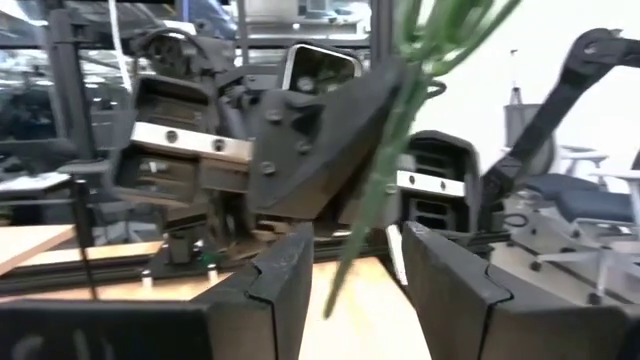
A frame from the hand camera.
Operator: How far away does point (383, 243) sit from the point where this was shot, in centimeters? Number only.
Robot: 59.8
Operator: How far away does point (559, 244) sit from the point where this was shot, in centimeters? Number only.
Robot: 248.2
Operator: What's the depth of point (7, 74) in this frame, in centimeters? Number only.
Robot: 272.2
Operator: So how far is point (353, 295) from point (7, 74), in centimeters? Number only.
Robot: 367.9
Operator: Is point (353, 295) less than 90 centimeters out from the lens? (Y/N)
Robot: Y
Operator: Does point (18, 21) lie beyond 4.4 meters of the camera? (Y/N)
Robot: N
